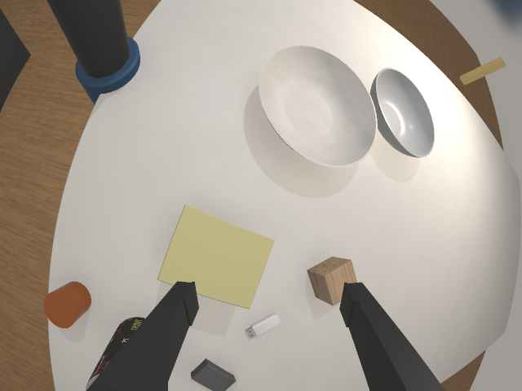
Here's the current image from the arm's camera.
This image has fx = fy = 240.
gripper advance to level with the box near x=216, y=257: 8 centimeters
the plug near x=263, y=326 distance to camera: 26 centimeters
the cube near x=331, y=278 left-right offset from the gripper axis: 7 centimeters to the right
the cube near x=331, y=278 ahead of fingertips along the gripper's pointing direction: 14 centimeters
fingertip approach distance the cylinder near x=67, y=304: 3 centimeters
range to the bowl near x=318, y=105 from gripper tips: 30 centimeters
